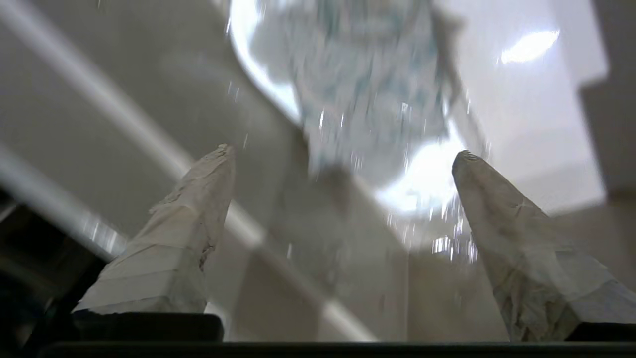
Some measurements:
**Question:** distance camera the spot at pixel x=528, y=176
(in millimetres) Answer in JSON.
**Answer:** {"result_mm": 300}

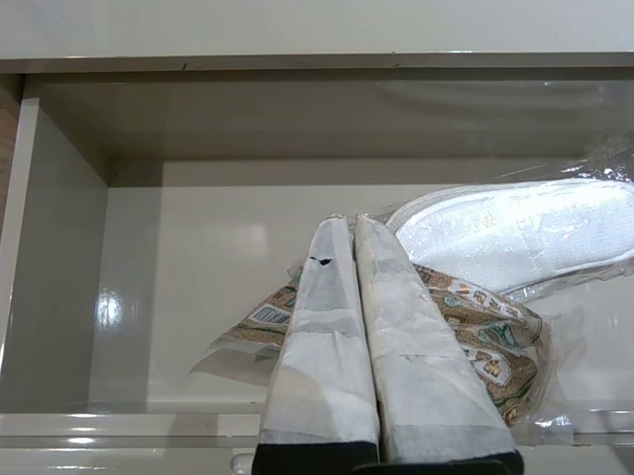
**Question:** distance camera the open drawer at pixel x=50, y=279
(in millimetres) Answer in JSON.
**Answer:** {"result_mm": 414}

